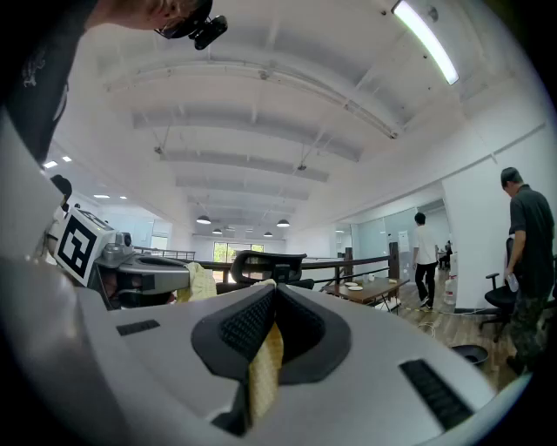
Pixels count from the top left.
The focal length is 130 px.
[INFO] direct distance the surface at column 298, row 115–the surface at column 362, row 156: 2.1 m
[INFO] dist the surface at column 352, row 185 to the surface at column 164, row 223: 7.8 m
[INFO] the surface at column 312, row 142 ↔ the surface at column 332, row 181 distance: 2.0 m
[INFO] viewer distance to the surface at column 164, row 223: 5.0 m
[INFO] the surface at column 362, row 156 farther than the surface at column 298, row 115 by: 0.8 m
[INFO] the surface at column 347, row 212 depth from viewpoint: 3.7 m
